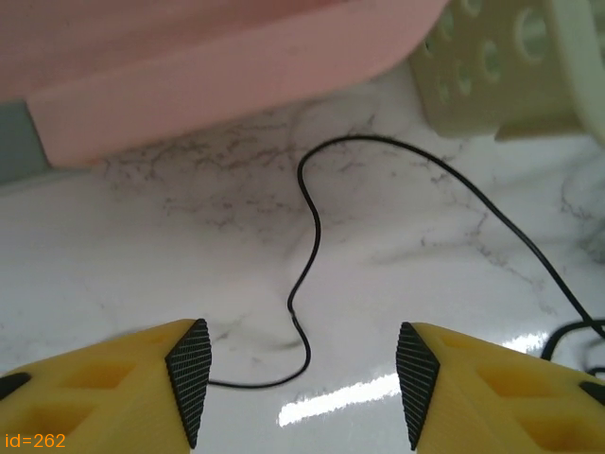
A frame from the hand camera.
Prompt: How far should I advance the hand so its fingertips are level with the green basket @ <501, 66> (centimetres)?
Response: 1.1 cm

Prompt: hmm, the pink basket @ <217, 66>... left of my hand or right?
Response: Left

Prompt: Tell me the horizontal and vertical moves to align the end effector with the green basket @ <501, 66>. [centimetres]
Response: 3.8 cm right; 6.5 cm up

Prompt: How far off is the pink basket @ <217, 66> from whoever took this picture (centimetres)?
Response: 5.1 cm

